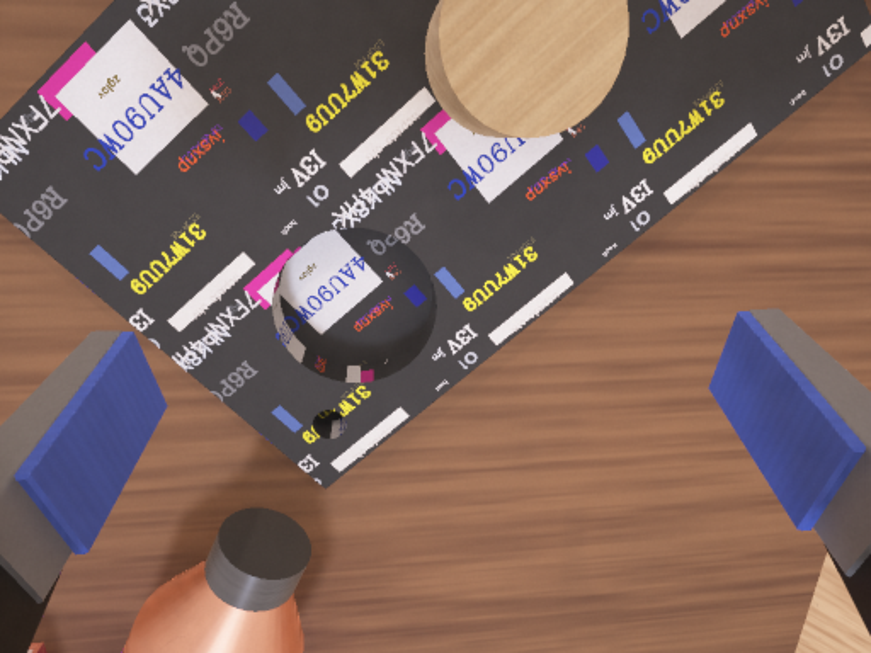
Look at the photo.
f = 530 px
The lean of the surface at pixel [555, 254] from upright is 90 deg.
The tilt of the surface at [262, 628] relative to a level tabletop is 43 deg.
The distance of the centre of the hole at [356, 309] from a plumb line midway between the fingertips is 0.8 inches.
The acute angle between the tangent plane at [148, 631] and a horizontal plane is 70 deg.
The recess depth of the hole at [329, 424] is 0.5 inches.
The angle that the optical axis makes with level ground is 69 deg.
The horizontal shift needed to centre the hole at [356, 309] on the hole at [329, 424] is 1.6 inches.
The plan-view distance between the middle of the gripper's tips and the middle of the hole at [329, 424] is 2.3 inches.
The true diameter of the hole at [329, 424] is 0.4 inches.
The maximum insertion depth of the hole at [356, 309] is 0.5 inches.
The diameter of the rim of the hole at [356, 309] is 1.9 inches.
